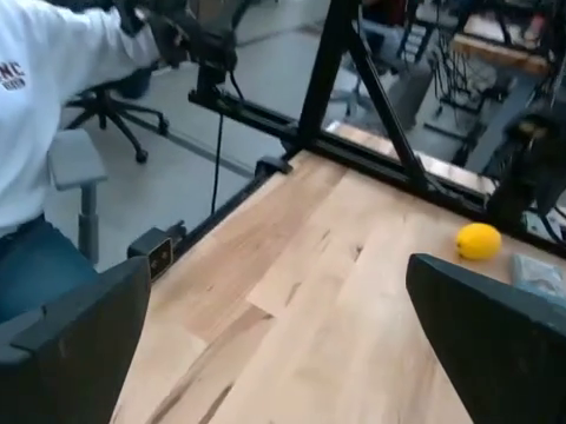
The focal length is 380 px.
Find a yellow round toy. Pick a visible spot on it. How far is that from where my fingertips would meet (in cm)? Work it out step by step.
Where the fingertips would meet: at (280, 274), depth ≈ 10.9 cm
Yellow round toy: at (479, 239), depth ≈ 54.2 cm
Ahead = object depth - fingertip depth = 54.2 - 10.9 = 43.3 cm
Right of the fingertips ≈ 32.6 cm
Down from the fingertips ≈ 2.5 cm
Total distance = √(ahead² + right² + down²) = √(43.3² + 32.6² + 2.5²) = 54.3 cm
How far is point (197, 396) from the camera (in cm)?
34.4
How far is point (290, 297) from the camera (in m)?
0.452
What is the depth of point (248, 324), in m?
0.413
